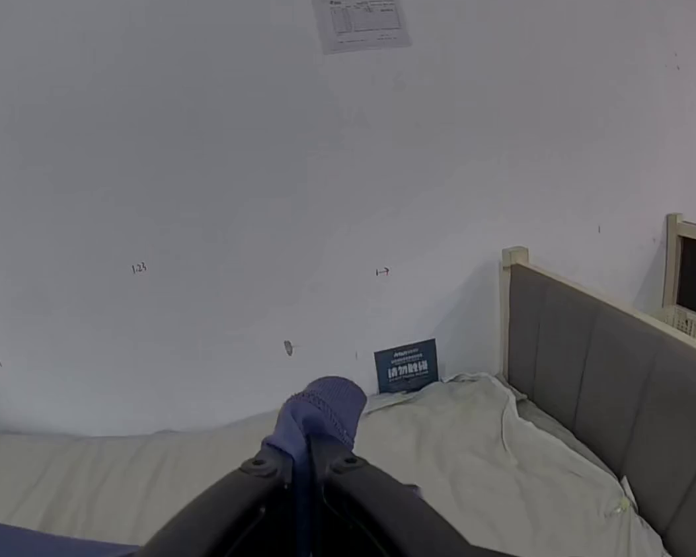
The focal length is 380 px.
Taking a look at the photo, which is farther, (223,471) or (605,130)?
(605,130)

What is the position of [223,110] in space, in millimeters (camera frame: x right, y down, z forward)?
(-291, -406, 810)

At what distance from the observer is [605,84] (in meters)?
0.938

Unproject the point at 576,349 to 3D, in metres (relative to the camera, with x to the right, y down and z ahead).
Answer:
(0.456, 0.139, 0.658)

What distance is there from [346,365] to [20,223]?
1.016 m

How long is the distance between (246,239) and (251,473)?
85.5cm

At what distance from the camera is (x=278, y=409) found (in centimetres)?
99.3

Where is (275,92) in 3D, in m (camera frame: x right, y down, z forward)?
(-0.167, -0.446, 0.821)

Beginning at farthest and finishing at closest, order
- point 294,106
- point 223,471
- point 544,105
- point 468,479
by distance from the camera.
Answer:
point 544,105
point 294,106
point 223,471
point 468,479

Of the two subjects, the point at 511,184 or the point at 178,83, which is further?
the point at 511,184

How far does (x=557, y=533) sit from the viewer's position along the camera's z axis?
18.30 inches

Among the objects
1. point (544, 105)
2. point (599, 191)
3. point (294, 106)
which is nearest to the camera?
point (294, 106)

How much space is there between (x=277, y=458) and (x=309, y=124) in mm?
872

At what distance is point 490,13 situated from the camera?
84.0cm

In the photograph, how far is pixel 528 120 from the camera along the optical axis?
931 millimetres

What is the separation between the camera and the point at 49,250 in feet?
2.645

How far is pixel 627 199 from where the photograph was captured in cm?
104.2

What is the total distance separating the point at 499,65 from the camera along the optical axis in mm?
882

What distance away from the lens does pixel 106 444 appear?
34.34 inches

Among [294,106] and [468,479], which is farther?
[294,106]

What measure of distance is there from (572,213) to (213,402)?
3.915 feet

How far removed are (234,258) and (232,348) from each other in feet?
0.801

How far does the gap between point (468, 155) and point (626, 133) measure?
2.140ft
